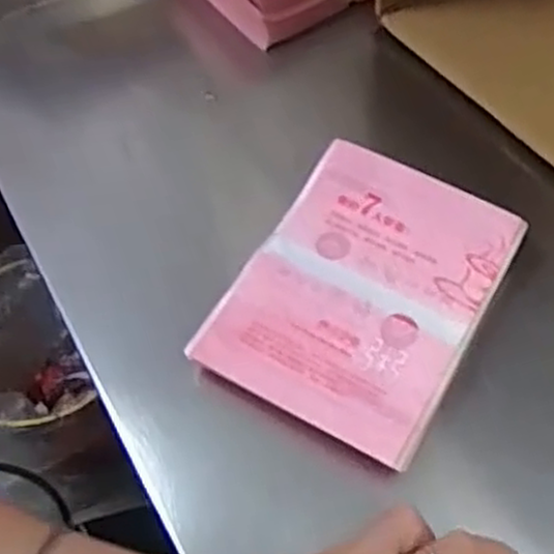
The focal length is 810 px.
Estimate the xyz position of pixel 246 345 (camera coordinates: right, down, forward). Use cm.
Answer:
(-1.5, 3.5, 42.9)

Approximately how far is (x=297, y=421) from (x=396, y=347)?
0.064m

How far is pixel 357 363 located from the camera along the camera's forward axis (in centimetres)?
42.2

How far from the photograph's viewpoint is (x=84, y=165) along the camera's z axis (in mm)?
809

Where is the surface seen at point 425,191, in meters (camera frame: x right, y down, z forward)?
(0.086, -0.050, 0.467)

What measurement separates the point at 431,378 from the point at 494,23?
10.96 inches

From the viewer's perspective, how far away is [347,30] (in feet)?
1.929

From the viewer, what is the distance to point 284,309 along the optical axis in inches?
17.33

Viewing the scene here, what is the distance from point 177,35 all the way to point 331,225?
282 millimetres

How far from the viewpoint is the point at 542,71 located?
0.550m

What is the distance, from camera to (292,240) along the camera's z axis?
1.526 feet

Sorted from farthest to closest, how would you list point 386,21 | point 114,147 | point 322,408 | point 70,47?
point 114,147 → point 70,47 → point 386,21 → point 322,408

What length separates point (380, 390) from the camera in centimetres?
41.5

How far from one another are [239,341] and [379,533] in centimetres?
11.9

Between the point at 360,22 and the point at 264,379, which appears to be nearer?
the point at 264,379

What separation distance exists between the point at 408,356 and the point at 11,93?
51.5 centimetres

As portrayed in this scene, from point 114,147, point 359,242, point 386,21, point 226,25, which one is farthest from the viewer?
point 114,147

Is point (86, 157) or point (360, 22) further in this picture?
point (86, 157)

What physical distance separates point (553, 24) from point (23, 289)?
0.696m

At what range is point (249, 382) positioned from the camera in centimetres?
41.0

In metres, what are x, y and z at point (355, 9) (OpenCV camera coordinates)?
(0.058, -0.198, 0.585)

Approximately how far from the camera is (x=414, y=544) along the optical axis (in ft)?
1.204

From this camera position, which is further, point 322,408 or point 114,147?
point 114,147
